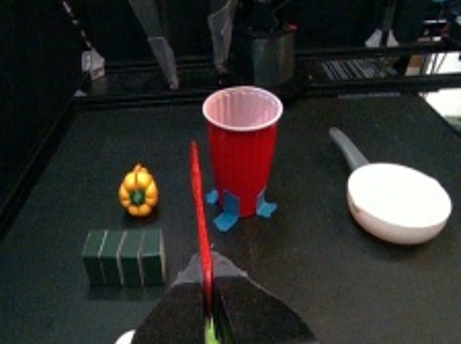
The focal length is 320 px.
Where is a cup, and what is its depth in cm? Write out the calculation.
Position in the image: (257, 115)
Endpoints: (212, 151), (273, 151)
Size in the image = 273 − 212 = 61 px
Real size ≈ 7.5 cm
Depth = focal length × real size / size in the image = 320 × 7.5 / 61 = 39.3 cm
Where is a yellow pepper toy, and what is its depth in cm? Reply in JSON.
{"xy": [138, 193], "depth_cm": 43.2}
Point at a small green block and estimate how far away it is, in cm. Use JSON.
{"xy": [152, 248], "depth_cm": 35.8}
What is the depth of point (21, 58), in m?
0.526
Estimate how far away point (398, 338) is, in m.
0.310
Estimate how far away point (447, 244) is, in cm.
38.1
